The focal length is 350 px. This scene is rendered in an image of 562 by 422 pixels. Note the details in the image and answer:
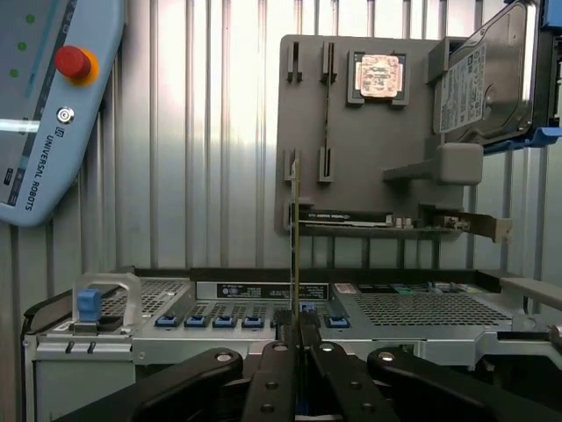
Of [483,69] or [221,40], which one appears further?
[221,40]

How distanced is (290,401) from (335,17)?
404mm

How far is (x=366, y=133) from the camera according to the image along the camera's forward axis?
37.6cm

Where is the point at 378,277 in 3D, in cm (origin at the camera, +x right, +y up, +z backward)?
(10.8, -6.7, -37.6)

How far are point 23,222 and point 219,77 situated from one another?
0.838 ft

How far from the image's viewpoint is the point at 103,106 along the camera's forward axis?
0.380m

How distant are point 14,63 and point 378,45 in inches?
14.93

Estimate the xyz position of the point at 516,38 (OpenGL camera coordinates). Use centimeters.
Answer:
(16.8, 12.6, -24.3)

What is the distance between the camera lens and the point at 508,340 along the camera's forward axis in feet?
0.787

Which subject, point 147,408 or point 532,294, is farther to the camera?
point 532,294

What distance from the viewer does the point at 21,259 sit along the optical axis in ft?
1.263

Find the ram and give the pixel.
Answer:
(295, 237)

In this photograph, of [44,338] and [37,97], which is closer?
[44,338]

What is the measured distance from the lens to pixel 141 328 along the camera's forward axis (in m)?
0.240

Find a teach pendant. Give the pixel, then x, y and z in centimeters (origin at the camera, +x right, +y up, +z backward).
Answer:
[44,96], at (-23.9, 12.1, -34.7)

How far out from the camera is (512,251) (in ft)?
1.285

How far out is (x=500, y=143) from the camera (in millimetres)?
262

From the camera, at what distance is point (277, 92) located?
38.1 centimetres

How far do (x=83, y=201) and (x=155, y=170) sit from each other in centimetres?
8.9
